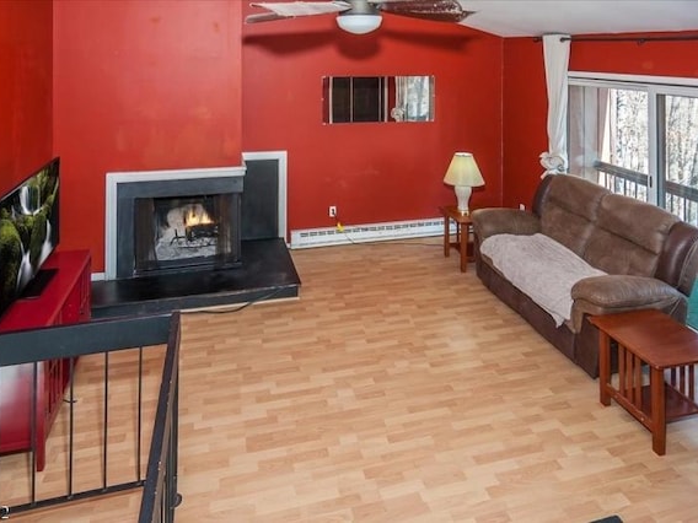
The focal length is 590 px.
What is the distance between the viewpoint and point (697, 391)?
3494mm

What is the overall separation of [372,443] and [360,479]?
0.29 metres

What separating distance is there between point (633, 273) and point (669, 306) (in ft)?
1.32

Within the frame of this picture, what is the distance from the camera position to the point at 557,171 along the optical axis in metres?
5.65

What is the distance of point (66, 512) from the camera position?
8.14 ft

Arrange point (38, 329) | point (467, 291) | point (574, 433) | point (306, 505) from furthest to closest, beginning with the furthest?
point (467, 291) > point (574, 433) > point (306, 505) > point (38, 329)

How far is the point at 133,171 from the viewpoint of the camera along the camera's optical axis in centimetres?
477

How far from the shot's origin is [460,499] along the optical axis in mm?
2590

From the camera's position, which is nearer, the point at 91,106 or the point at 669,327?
the point at 669,327

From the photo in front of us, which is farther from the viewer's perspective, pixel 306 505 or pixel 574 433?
pixel 574 433

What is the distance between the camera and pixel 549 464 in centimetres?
282

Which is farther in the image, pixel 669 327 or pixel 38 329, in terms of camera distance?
pixel 669 327

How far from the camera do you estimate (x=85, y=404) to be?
3327 millimetres

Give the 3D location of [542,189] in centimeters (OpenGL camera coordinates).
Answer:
(170, 63, -521)

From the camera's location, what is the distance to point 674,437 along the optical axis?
305 centimetres

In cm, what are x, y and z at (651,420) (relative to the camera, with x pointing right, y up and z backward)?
(150, -79, -295)

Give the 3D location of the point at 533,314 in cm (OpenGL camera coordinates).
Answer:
(133, -38, -425)

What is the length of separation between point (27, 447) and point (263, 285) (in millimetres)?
2342

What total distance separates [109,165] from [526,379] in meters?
3.57

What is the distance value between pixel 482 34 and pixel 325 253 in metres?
3.01

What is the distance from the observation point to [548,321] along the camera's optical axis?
4.03m

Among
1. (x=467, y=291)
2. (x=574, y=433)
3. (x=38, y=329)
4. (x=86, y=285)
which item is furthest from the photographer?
(x=467, y=291)

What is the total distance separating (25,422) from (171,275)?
239cm
